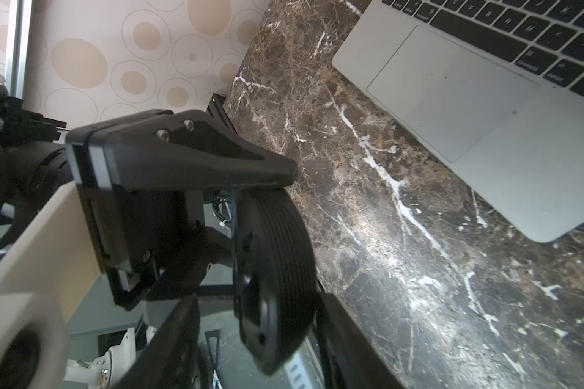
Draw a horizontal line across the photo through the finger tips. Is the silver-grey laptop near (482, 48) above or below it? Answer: Above.
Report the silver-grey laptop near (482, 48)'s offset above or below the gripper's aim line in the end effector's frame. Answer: 71 millimeters up.
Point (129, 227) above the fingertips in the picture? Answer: Yes.
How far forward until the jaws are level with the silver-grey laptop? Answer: ~202 millimeters.
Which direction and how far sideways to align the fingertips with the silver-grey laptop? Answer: 213 millimeters to the right.
